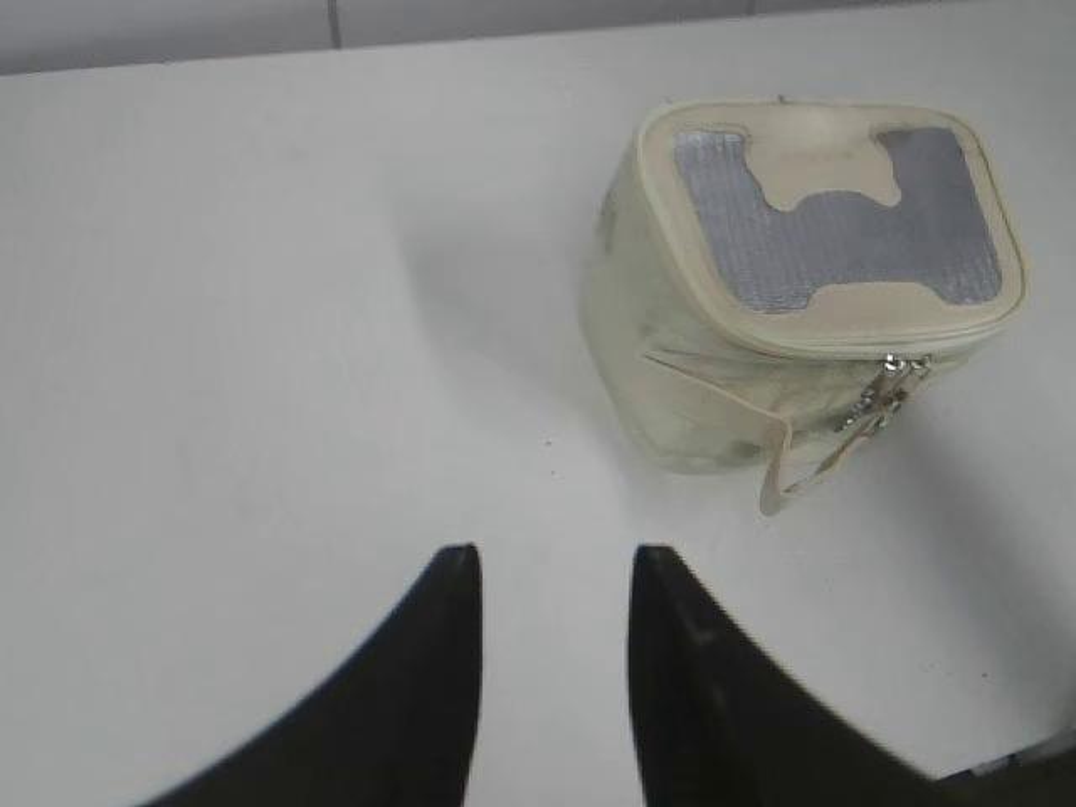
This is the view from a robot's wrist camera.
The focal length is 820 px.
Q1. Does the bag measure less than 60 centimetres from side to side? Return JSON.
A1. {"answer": true}

